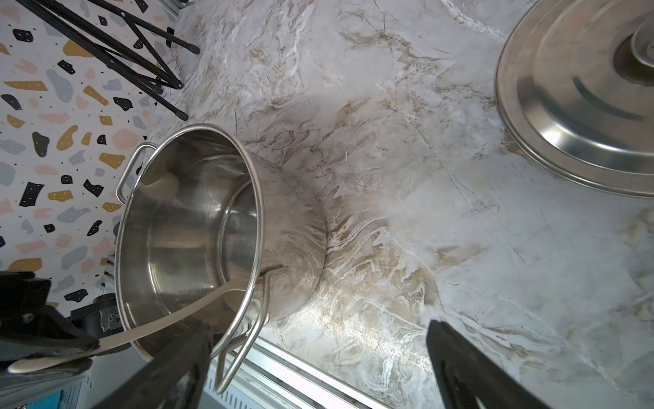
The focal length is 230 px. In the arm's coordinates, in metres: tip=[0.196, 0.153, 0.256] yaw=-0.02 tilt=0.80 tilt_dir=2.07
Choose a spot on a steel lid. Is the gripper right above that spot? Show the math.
Steel lid: at (575, 82)
Spot straight below the gripper: (406, 281)
Gap right in the image: about 0.192 m
Gap up in the image: about 0.205 m
Image right, in the arm's axes = (cos(yaw), sin(yaw)) = (cos(-0.02), sin(-0.02)) = (1.000, -0.020)
Image up, in the arm's axes = (-sin(yaw), cos(yaw)) = (0.020, 1.000)
Move = gap right * image right + gap up * image up = 0.192 * (1.000, -0.020) + 0.205 * (0.020, 1.000) = (0.196, 0.201) m
Target = tip + move = (0.196, 0.153) + (0.196, 0.201) = (0.392, 0.354) m
Distance to move = sqrt(0.196^2 + 0.201^2) = 0.281 m
Lined up (within 0.02 m)? 0.281 >= 0.02, so no
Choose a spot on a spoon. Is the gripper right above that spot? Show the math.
Spoon: at (162, 322)
Spot straight below the gripper: (406, 281)
Gap right in the image: about -0.212 m
Gap up in the image: about -0.033 m
Image right, in the arm's axes = (cos(yaw), sin(yaw)) = (cos(-0.02), sin(-0.02)) = (1.000, -0.020)
Image up, in the arm's axes = (-sin(yaw), cos(yaw)) = (0.020, 1.000)
Move = gap right * image right + gap up * image up = -0.212 * (1.000, -0.020) + (-0.033) * (0.020, 1.000) = (-0.213, -0.029) m
Target = tip + move = (0.196, 0.153) + (-0.213, -0.029) = (-0.017, 0.124) m
Distance to move = sqrt((-0.213)^2 + (-0.029)^2) = 0.215 m
Lined up (within 0.02 m)? 0.215 >= 0.02, so no
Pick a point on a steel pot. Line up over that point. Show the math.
Steel pot: at (221, 217)
Spot straight below the gripper: (406, 281)
Gap right in the image: about -0.331 m
Gap up in the image: about 0.096 m
Image right, in the arm's axes = (cos(yaw), sin(yaw)) = (cos(-0.02), sin(-0.02)) = (1.000, -0.020)
Image up, in the arm's axes = (-sin(yaw), cos(yaw)) = (0.020, 1.000)
Move = gap right * image right + gap up * image up = -0.331 * (1.000, -0.020) + 0.096 * (0.020, 1.000) = (-0.329, 0.103) m
Target = tip + move = (0.196, 0.153) + (-0.329, 0.103) = (-0.133, 0.256) m
Distance to move = sqrt((-0.329)^2 + 0.103^2) = 0.345 m
Already lined up (within 0.02 m)? 0.345 >= 0.02, so no
